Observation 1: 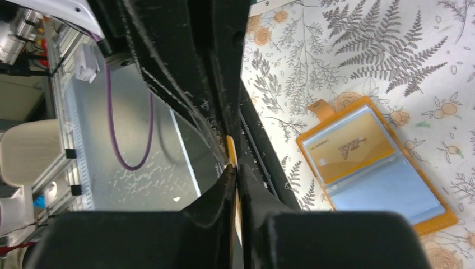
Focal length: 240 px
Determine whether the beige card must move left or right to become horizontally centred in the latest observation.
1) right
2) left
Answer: 2) left
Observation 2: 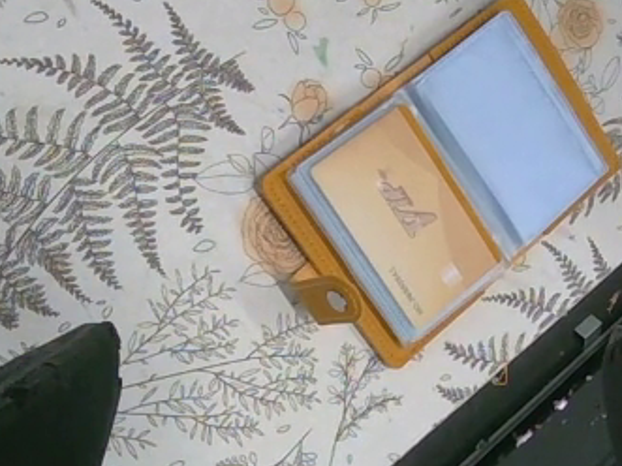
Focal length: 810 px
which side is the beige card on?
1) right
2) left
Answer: 1) right
